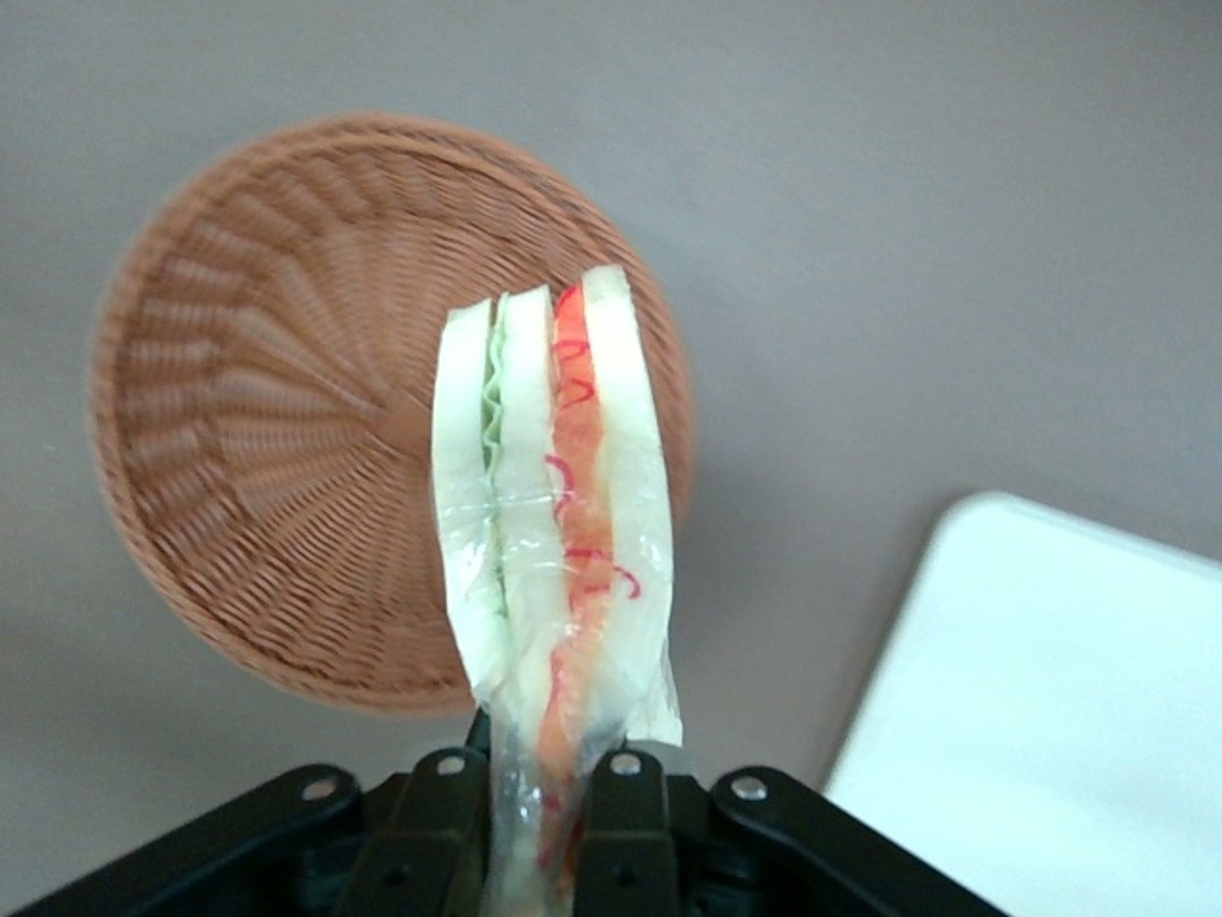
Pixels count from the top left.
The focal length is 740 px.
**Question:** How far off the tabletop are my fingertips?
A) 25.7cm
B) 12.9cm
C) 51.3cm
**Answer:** A

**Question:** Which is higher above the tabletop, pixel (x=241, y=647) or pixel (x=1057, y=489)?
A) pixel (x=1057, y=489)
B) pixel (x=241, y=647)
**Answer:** B

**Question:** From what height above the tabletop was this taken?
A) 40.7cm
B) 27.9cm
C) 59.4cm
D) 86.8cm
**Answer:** A

